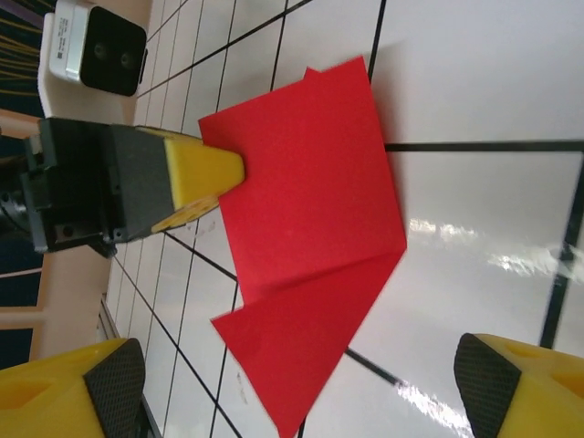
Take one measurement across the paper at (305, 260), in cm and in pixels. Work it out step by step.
True span ≈ 14.3 cm
Opposite edges: (267, 94), (331, 373)
Apparent span = √((331 − 267)² + (373 − 94)²) = 286 px
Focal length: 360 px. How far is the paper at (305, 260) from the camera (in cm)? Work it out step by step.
Depth = focal length × true span ÷ apparent span = 360 × 14.3 ÷ 286 = 18.0 cm
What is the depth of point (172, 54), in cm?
49.9
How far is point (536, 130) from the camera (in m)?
0.119
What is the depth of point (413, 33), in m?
0.164
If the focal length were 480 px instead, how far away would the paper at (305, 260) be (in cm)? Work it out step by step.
Depth = focal length × true span ÷ apparent span = 480 × 14.3 ÷ 286 = 24.0 cm
